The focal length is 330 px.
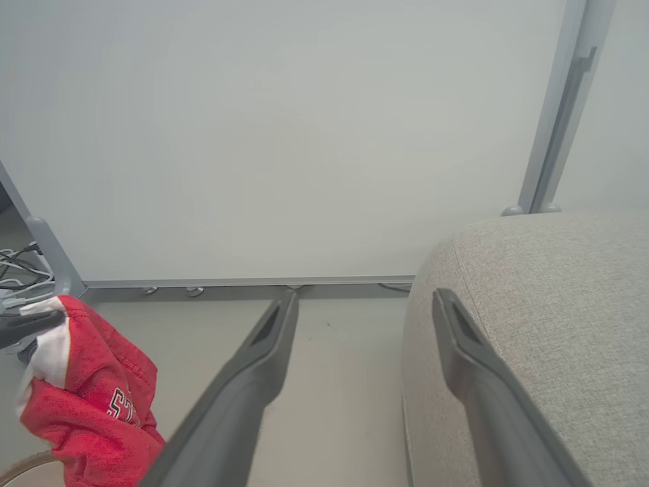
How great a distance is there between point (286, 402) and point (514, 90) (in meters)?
0.652

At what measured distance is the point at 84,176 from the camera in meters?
0.666

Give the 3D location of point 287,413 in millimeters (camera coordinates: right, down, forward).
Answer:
(-64, 291, 553)

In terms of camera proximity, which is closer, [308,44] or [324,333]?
[308,44]

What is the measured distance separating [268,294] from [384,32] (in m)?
0.596

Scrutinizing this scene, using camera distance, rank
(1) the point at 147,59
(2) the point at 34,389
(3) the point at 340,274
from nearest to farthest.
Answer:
(2) the point at 34,389 → (1) the point at 147,59 → (3) the point at 340,274

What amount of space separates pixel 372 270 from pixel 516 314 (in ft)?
1.662

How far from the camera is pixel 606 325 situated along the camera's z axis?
19.3cm

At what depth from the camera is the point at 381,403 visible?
0.551 meters

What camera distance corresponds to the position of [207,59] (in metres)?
0.549

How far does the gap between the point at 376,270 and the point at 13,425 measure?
71.9 cm

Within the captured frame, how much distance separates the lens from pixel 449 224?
0.660 meters

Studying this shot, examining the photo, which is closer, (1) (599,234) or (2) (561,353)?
(2) (561,353)

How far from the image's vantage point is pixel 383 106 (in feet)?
1.842

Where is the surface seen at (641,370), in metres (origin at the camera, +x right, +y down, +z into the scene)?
(0.179, 0.071, 0.161)

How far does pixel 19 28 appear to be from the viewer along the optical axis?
21.47 inches

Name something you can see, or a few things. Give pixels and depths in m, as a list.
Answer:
- grey post (551, 106): 0.537 m

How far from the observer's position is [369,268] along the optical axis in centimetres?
73.0
